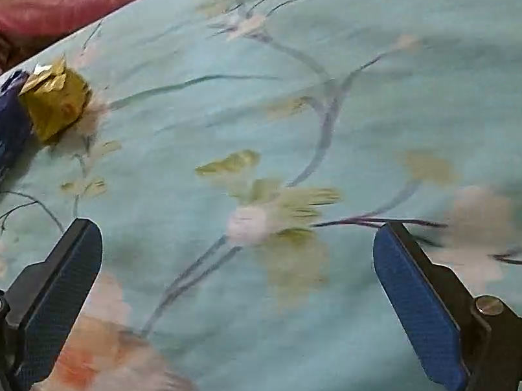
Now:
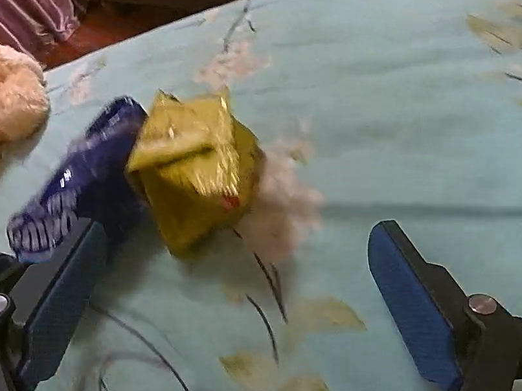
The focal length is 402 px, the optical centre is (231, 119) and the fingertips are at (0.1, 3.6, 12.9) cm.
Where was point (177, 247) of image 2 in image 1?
[45, 139]
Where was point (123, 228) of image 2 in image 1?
[20, 143]
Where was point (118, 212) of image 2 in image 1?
[16, 132]
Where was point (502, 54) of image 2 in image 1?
[212, 17]
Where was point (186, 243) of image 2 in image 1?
[49, 136]
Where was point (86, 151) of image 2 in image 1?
out of view
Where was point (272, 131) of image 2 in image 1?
[97, 80]
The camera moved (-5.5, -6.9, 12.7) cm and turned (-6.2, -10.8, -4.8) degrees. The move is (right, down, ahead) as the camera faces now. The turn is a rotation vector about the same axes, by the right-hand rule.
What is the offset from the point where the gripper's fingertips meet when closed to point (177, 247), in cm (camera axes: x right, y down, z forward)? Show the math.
In image 1: (45, 139)
Lens distortion: significant, but it mostly cancels in the depth
Corrected for the turn = (45, 139) rotated by (6.2, 10.8, 4.8) degrees = (131, 84)
Shift in y = 84 − 247 = -163 px
Pixels from centre = 84 − 119 = -35 px
Depth = (focal length × move down − pixels from centre × move ahead) ÷ shift = (402 × (-6.9) − (-35) × 12.7) ÷ (-163) = (-2773.8 − (-444.5)) ÷ (-163) = -2329.3 ÷ (-163) = 14.3 cm
Right of the camera ≈ -2.0 cm
Down from the camera ≈ 4.8 cm
From the fingertips = (right, down, depth) − fingertips = (-2.0, 4.8, 14.3) − (0.1, 3.6, 12.9) = (-2.1, 1.2, 1.4) cm
Between the fingers? maybe
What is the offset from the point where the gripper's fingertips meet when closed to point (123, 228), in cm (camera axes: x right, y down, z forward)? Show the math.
In image 1: (20, 143)
Lens distortion: significant, but it mostly cancels in the depth
Corrected for the turn = (20, 143) rotated by (6.2, 10.8, 4.8) degrees = (109, 86)
Shift in y = 86 − 228 = -142 px
Pixels from centre = 86 − 119 = -33 px
Depth = (focal length × move down − pixels from centre × move ahead) ÷ shift = (402 × (-6.9) − (-33) × 12.7) ÷ (-142) = (-2773.8 − (-419.1)) ÷ (-142) = -2354.7 ÷ (-142) = 16.6 cm
Right of the camera ≈ -4.7 cm
Down from the camera ≈ 4.7 cm
From the fingertips = (right, down, depth) − fingertips = (-4.7, 4.7, 16.6) − (0.1, 3.6, 12.9) = (-4.8, 1.1, 3.7) cm
Between the fingers? no
